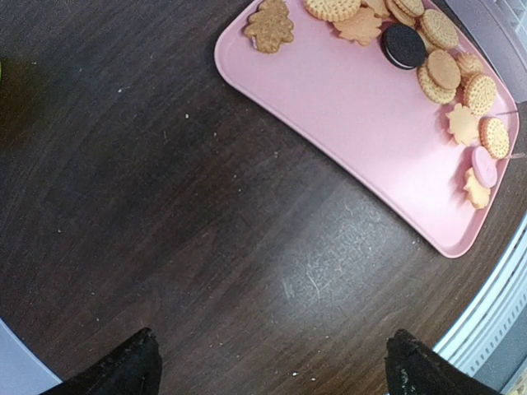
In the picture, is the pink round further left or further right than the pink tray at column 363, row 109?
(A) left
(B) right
(B) right

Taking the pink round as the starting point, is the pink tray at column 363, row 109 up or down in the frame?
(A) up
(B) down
(A) up

